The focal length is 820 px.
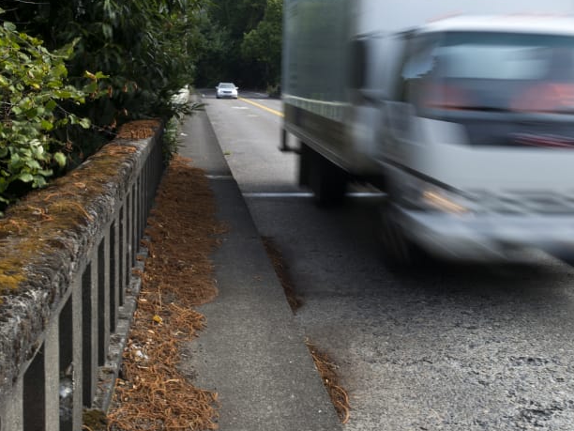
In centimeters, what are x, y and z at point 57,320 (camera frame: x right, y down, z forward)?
(-75, 35, 274)

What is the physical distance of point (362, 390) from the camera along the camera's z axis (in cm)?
495

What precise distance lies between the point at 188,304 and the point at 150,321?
1.95 feet

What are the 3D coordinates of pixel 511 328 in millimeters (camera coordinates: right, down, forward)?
(1684, 844, 6124)

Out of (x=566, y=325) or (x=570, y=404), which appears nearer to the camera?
(x=570, y=404)

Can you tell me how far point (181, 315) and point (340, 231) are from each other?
449 centimetres

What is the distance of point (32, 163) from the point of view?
4153 millimetres

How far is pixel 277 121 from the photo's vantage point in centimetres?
3238

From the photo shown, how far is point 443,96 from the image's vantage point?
6.39 m

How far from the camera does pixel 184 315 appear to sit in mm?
5604

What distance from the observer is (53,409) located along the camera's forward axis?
271 centimetres

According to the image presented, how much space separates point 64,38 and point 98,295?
4.56 meters

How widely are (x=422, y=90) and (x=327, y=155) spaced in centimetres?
317

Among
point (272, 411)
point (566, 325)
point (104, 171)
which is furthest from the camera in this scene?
point (566, 325)

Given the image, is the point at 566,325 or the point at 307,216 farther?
the point at 307,216

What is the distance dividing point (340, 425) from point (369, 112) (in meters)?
4.24

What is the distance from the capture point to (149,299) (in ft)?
19.3

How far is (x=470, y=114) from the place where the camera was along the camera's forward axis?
6.28 metres

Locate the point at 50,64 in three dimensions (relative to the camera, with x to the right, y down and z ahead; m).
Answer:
(-1.31, -0.84, 4.58)

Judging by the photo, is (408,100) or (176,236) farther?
(176,236)

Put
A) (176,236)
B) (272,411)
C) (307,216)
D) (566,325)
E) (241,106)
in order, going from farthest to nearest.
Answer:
1. (241,106)
2. (307,216)
3. (176,236)
4. (566,325)
5. (272,411)

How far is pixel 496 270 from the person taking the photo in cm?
777

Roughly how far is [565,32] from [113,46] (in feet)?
14.7
